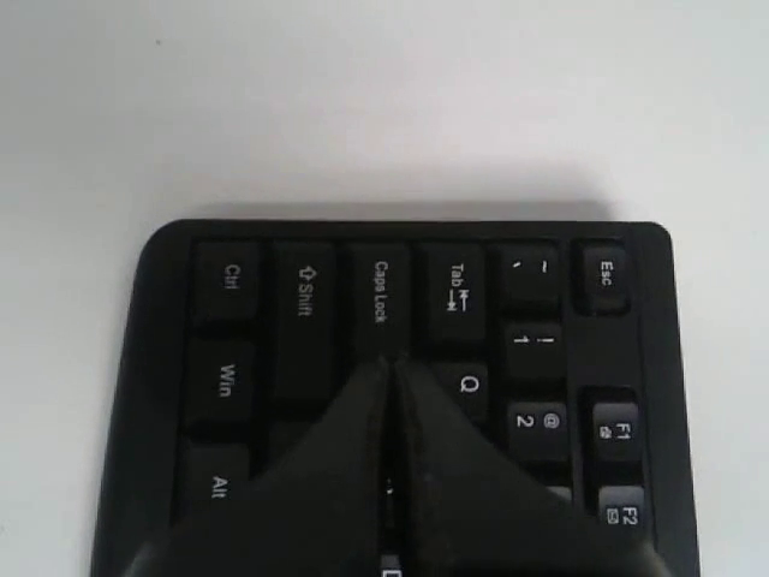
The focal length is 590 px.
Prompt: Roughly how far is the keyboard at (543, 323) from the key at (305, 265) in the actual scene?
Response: approximately 6.2 cm

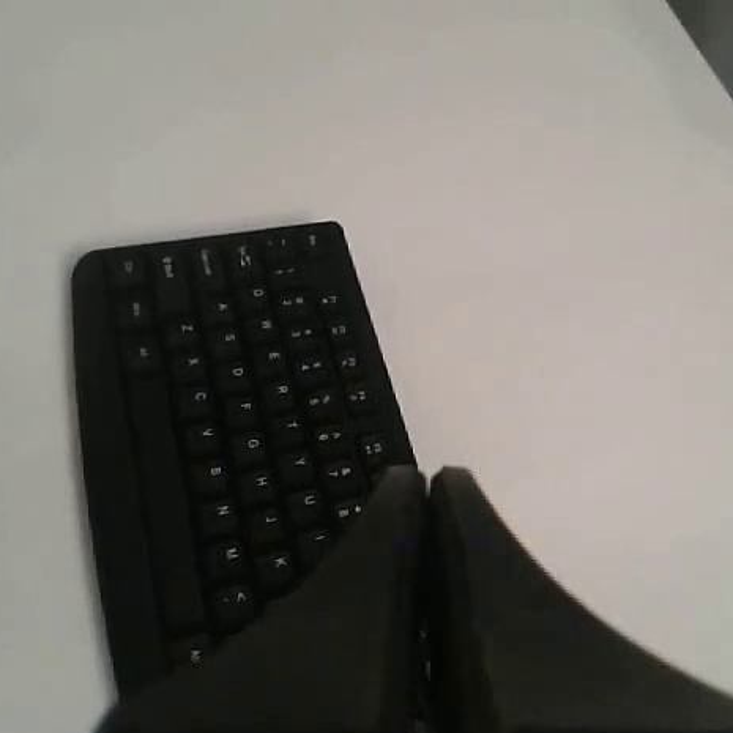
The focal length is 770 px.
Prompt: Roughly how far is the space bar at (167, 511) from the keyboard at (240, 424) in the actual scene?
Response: approximately 5.0 cm

